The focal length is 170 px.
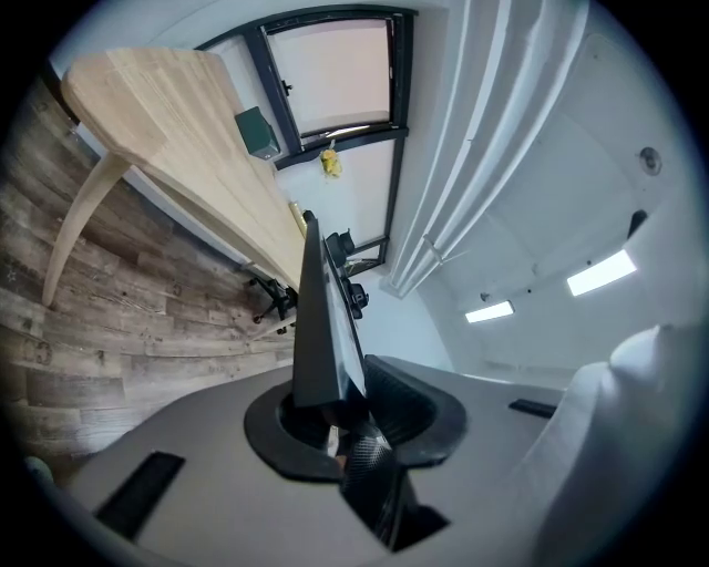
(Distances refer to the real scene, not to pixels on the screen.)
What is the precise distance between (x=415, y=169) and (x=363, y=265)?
2.254 metres

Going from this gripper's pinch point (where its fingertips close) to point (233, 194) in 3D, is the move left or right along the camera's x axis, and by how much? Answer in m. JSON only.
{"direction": "left", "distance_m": 0.235}

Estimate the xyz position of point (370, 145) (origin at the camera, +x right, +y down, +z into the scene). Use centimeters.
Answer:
(14.8, -113.1, 118.2)

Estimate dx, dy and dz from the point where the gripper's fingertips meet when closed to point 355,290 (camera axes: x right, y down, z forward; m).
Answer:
(0.016, 0.077, 1.844)

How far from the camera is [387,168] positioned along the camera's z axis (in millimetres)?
1468

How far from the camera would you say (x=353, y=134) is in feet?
3.275

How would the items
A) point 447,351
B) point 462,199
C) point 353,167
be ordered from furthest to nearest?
point 447,351 > point 353,167 > point 462,199

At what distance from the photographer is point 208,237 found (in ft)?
3.230

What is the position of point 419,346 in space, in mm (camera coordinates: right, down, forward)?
(1524, 1531, 3545)

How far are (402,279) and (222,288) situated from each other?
3126mm

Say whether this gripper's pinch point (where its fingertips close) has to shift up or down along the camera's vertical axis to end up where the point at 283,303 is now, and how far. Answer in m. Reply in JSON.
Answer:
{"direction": "down", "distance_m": 0.191}

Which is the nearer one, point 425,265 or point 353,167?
point 353,167

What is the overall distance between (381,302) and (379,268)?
870 mm

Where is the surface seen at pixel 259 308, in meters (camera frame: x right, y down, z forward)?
(-0.880, 0.273, 1.450)

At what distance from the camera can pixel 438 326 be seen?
3.639m

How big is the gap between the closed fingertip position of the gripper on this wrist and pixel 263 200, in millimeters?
504

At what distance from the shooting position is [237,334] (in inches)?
40.07

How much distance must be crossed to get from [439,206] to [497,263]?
159.7cm

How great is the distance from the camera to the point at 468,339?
3.472 m

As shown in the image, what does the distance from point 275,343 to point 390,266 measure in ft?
8.433

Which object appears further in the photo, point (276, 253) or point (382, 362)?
point (276, 253)

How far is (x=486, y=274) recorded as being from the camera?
96.19 inches

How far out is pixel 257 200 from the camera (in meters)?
0.379

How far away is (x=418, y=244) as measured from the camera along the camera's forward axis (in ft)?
7.290

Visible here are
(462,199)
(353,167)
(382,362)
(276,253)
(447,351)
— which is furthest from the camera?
(447,351)

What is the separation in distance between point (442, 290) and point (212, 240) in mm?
4380
